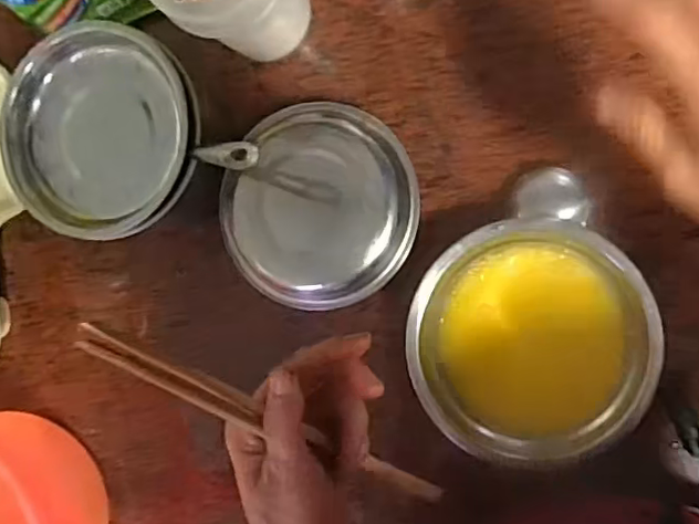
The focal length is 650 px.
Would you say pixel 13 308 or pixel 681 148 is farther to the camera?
pixel 13 308

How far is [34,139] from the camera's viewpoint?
0.521 meters

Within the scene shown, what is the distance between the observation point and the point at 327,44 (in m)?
0.548

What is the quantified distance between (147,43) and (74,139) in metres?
0.092

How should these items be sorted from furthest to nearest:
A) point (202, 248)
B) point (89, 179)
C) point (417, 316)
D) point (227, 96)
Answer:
point (202, 248)
point (227, 96)
point (89, 179)
point (417, 316)

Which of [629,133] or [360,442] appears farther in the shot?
[360,442]

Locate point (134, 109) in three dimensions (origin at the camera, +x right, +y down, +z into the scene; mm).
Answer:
(-156, -111, 504)

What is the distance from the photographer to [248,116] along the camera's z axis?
0.579m

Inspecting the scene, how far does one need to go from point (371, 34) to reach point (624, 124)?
0.922ft

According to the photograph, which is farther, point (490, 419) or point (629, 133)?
point (490, 419)

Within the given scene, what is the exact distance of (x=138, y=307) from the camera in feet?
2.110

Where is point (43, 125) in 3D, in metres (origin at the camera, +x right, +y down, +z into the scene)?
(-0.226, -0.101, 0.520)

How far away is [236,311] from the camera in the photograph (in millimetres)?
707

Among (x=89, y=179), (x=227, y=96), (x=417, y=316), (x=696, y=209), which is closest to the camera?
(x=696, y=209)

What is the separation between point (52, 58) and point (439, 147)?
0.291 m

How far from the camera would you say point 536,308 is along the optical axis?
470 millimetres

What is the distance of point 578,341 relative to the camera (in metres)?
0.461

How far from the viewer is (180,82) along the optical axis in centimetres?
48.2

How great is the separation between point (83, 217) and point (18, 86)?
10.3 centimetres

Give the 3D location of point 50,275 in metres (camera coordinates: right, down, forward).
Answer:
(-0.257, 0.013, 0.598)

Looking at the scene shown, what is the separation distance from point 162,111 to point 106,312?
0.706 feet

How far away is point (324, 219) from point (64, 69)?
21.6 centimetres

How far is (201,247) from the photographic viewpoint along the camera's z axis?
26.77 inches
